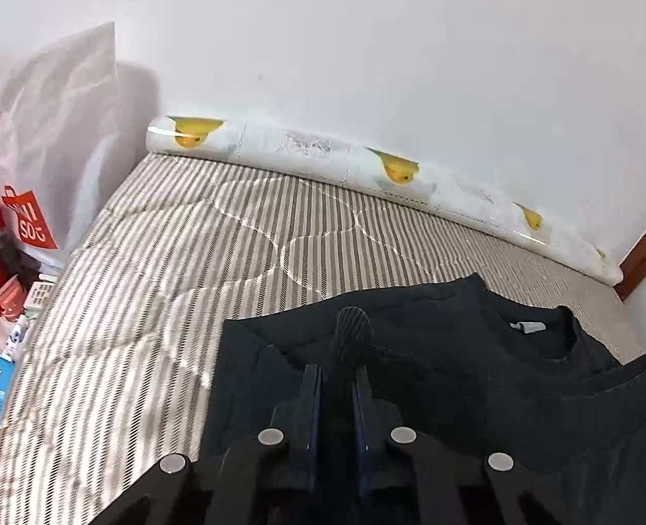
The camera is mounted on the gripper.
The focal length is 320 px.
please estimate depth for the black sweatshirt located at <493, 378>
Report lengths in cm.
20.8 centimeters

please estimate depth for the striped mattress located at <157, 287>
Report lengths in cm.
20.3 centimeters

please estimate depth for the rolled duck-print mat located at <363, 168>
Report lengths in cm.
34.8 centimeters

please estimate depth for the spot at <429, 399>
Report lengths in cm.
18.1 centimeters

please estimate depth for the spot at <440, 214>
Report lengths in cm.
37.8 centimeters

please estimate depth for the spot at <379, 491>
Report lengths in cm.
6.2 centimeters

